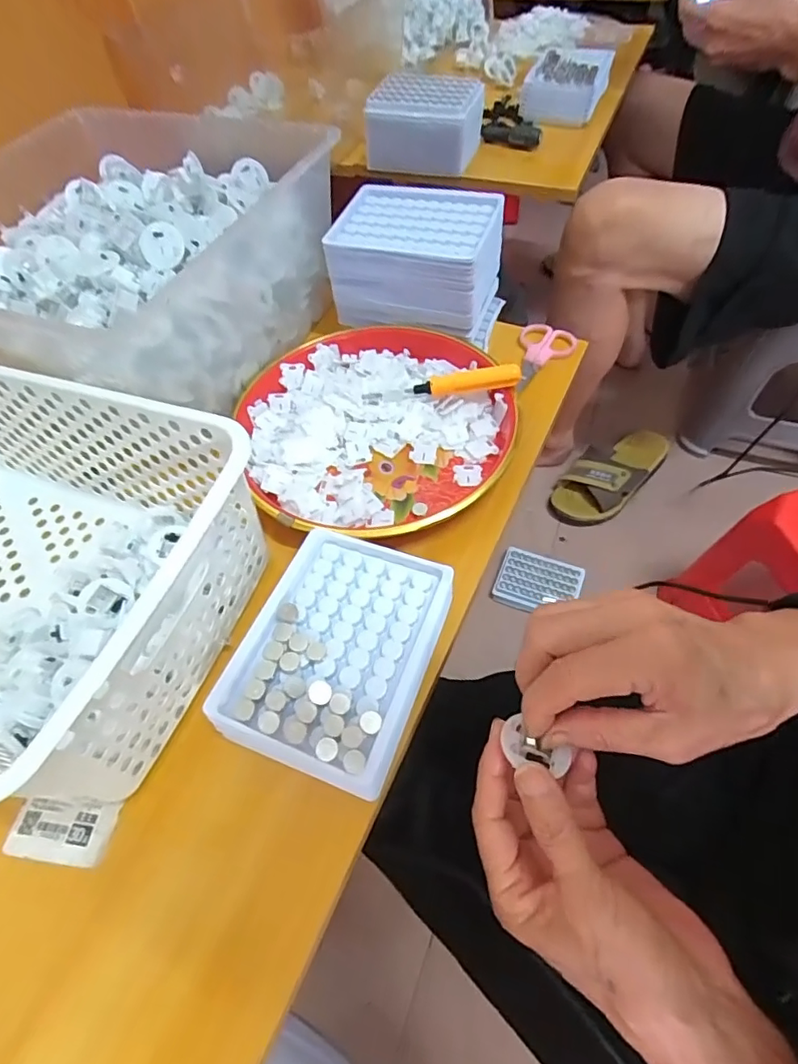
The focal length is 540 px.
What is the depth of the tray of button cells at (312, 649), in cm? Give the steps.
Endpoints: (375, 544), (288, 767)
True span ≈ 13.9 cm
Span in pixels = √((375 − 288)² + (767 − 544)²) = 239 px
Depth = focal length × true span ÷ span in pixels = 540 × 13.9 ÷ 239 = 31.4 cm
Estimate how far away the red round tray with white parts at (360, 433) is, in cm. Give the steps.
Endpoints: (235, 418), (518, 418)
True span ≈ 22.5 cm
Span in pixels = 518 − 235 = 283 px
Depth = focal length × true span ÷ span in pixels = 540 × 22.5 ÷ 283 = 42.9 cm
